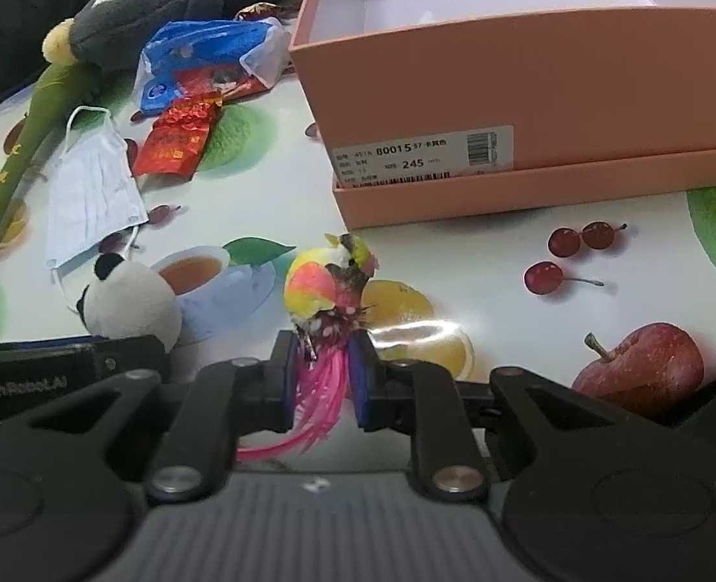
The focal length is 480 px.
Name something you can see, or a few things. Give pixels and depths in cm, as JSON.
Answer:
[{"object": "open orange shoebox", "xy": [538, 84], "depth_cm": 19.2}, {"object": "toy bird", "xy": [327, 280], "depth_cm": 15.5}]

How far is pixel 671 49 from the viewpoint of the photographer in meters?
0.17

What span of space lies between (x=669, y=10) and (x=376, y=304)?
0.21 metres

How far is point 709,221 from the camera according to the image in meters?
0.23

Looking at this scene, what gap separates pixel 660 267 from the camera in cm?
22.4

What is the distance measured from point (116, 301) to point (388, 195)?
15.2 centimetres

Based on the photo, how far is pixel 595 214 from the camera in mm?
249

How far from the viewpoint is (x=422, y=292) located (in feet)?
0.82

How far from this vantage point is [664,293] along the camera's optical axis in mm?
217

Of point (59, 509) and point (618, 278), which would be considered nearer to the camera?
point (59, 509)

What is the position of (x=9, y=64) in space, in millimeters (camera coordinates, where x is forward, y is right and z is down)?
(528, -533, -332)

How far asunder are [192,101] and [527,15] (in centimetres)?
31.9

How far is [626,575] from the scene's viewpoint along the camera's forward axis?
0.04 m

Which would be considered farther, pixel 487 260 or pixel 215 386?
pixel 487 260

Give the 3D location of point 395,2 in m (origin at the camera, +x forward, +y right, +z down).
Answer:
(0.430, 0.044, -0.294)

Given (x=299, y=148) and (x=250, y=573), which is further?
(x=299, y=148)

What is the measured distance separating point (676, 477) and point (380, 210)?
0.23 meters

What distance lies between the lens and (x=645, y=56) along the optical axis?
0.562ft
